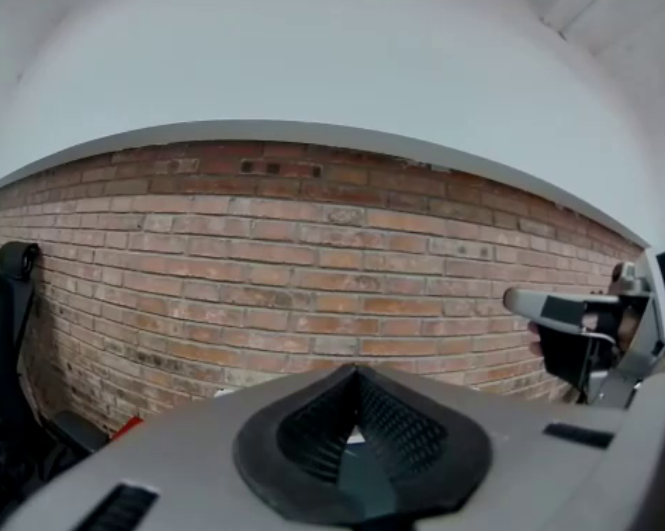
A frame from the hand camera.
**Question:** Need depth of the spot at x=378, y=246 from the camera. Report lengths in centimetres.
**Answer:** ~56 centimetres.

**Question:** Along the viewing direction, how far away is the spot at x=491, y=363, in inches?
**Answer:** ~22 inches.

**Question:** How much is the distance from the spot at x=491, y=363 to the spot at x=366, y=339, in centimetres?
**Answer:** ~46 centimetres.

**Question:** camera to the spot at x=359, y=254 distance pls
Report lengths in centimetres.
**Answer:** ~55 centimetres.

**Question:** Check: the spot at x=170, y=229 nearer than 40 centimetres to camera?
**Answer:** Nope.

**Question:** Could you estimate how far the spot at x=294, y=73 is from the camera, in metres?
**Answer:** ~0.41 metres.

